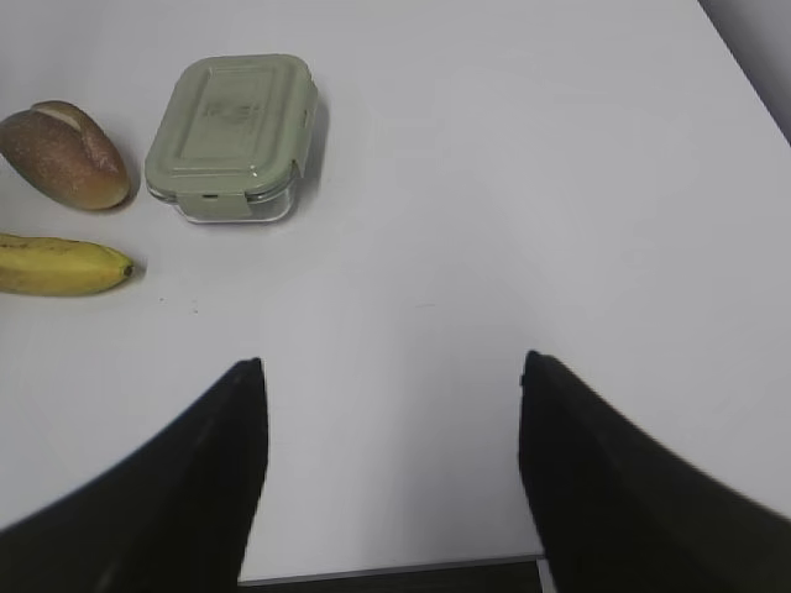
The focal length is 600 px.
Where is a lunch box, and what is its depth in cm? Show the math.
Pixel: (229, 117)
Opposite edges: (153, 138), (313, 138)
Apparent size = 313 - 153 = 160 px
Physical size ≈ 10.9 cm
Distance from the camera = focal length * physical size / apparent size = 600 * 10.9 / 160 = 40.9 cm
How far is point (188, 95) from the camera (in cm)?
44.2
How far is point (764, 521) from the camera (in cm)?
6.8
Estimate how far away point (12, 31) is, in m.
0.616
